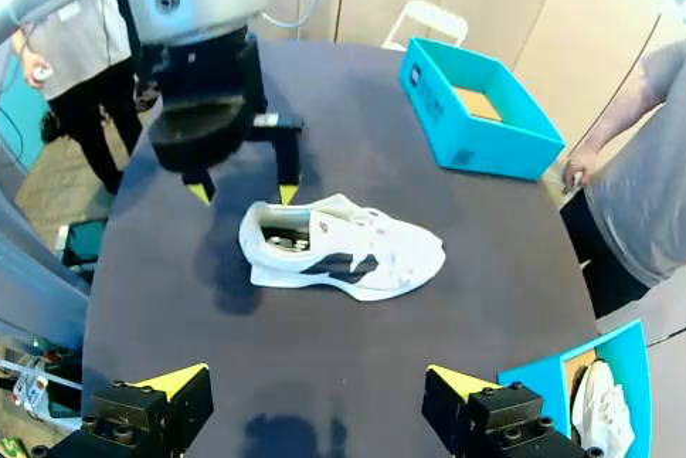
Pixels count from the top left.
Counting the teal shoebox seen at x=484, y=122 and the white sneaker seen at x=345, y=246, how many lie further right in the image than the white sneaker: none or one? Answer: one
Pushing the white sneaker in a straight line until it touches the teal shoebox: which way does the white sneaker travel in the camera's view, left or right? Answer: right
